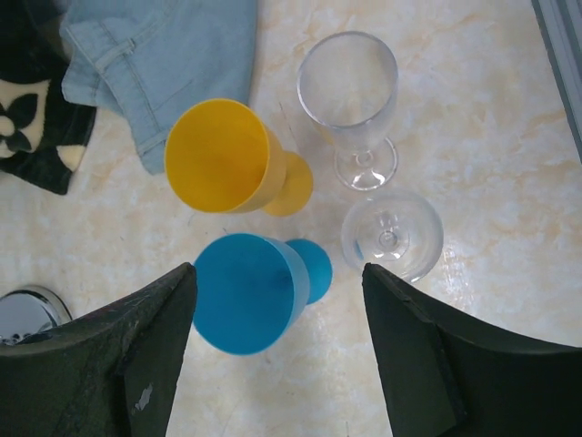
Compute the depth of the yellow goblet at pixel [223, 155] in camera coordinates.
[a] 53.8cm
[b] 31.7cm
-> [b] 31.7cm
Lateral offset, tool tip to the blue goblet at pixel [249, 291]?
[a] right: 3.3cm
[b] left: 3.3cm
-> [b] left: 3.3cm
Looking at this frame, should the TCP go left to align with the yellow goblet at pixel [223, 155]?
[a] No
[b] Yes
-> [b] Yes
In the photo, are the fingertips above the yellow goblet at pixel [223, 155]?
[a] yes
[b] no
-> [b] no
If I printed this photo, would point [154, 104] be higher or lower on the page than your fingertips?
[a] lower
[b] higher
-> [b] higher
